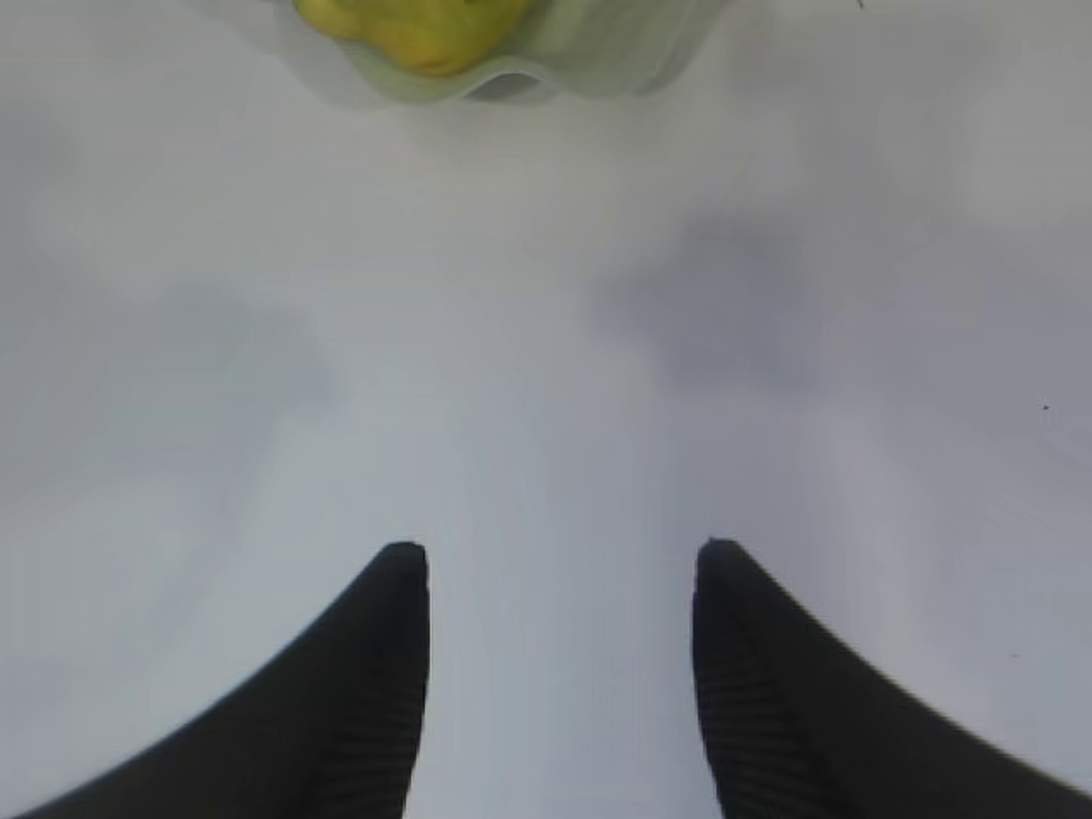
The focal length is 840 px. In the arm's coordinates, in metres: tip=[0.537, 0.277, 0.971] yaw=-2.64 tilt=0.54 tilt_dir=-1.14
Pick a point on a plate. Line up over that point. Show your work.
Plate: at (598, 60)
Going straight down, the gripper lands at: (532, 557)
Error right in the picture ~ 0.023 m
Error up in the picture ~ 0.196 m
Picture right, in the arm's axes = (cos(yaw), sin(yaw)) = (cos(-2.64), sin(-2.64)) = (-0.877, -0.481)
Picture up, in the arm's axes = (-sin(yaw), cos(yaw)) = (0.481, -0.877)
Move = error right * picture right + error up * picture up = 0.023 * (-0.877, -0.481) + 0.196 * (0.481, -0.877) = (0.074, -0.183) m
Goal = tip + move = (0.537, 0.277) + (0.074, -0.183) = (0.611, 0.094) m
Distance to move = sqrt(0.074**2 + (-0.183)**2) = 0.197 m
Lined up already (within 0.02 m)? 0.197 >= 0.02, so no
